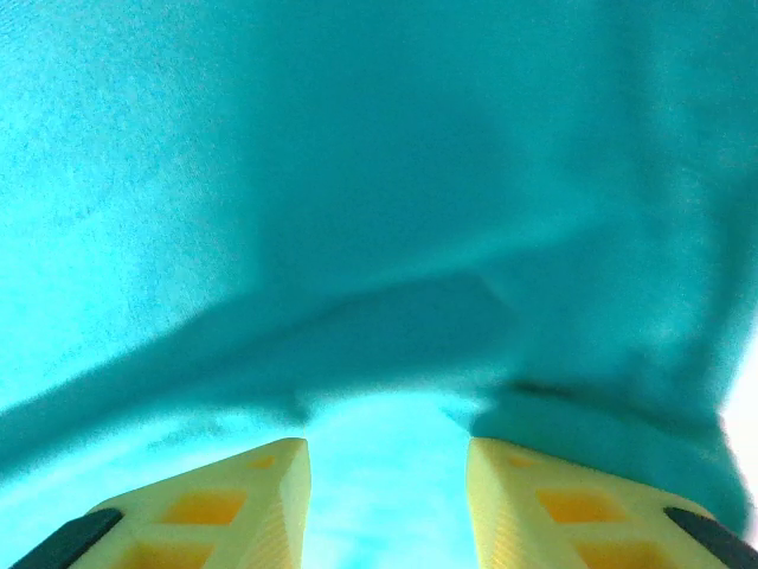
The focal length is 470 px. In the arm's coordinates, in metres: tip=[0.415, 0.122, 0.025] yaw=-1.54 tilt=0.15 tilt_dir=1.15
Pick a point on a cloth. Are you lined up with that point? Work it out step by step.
Cloth: pixel (280, 210)
Where the gripper would land: (390, 447)
Gap right in the picture ≈ -0.019 m
Gap up in the picture ≈ 0.050 m
Picture right, in the arm's axes = (cos(yaw), sin(yaw)) = (cos(-1.54), sin(-1.54)) = (0.031, -1.000)
Picture up, in the arm's axes = (-sin(yaw), cos(yaw)) = (1.000, 0.031)
Move = gap right × picture right + gap up × picture up = -0.019 × (0.031, -1.000) + 0.050 × (1.000, 0.031) = (0.049, 0.021) m
New position = tip + move = (0.415, 0.122) + (0.049, 0.021) = (0.464, 0.143) m
Distance to move = √(0.049² + 0.021²) = 0.053 m
Lined up (within 0.02 m)? 0.053 ≥ 0.02, so no
